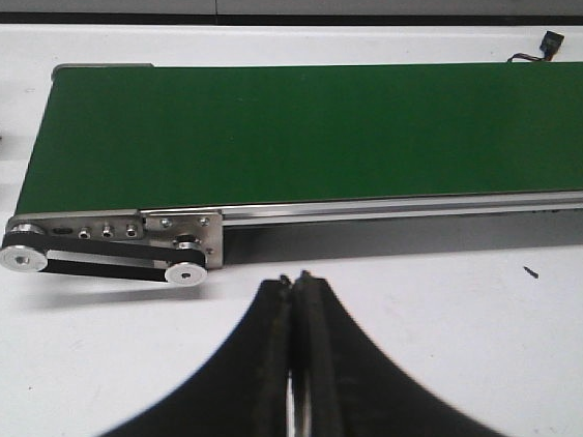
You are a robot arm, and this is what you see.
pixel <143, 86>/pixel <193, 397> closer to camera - pixel <193, 397>
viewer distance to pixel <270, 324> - 9.4 centimetres
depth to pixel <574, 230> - 43.3 centimetres
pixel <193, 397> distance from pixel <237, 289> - 31.0 centimetres
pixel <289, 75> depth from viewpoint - 42.2 centimetres
